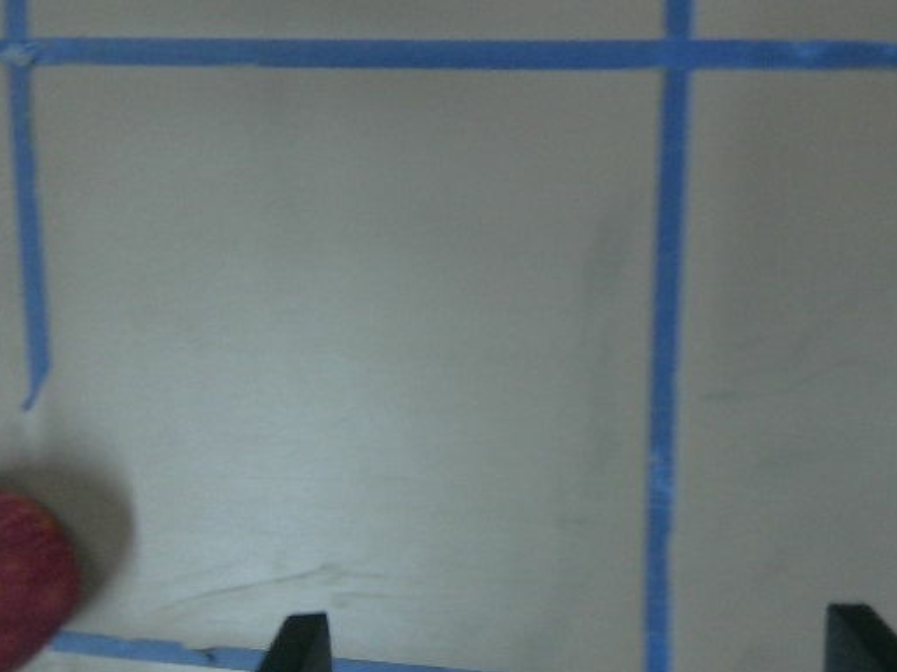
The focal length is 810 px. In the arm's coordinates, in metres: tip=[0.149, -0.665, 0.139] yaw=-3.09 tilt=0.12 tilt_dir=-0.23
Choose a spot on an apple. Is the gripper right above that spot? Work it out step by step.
Apple: pixel (14, 571)
Going straight down, the gripper lands at: (592, 462)
Offset right in the picture ≈ -0.216 m
Offset up in the picture ≈ -0.038 m
Picture right, in the arm's axes = (cos(yaw), sin(yaw)) = (cos(-3.09), sin(-3.09)) = (-0.999, -0.052)
Picture up, in the arm's axes = (-sin(yaw), cos(yaw)) = (0.052, -0.999)
Move = offset right * picture right + offset up * picture up = -0.216 * (-0.999, -0.052) + (-0.038) * (0.052, -0.999) = (0.214, 0.049) m
New position = tip + move = (0.149, -0.665) + (0.214, 0.049) = (0.363, -0.616) m
Distance to move = sqrt(0.214^2 + 0.049^2) = 0.220 m
Lined up (within 0.02 m)? 0.220 >= 0.02, so no
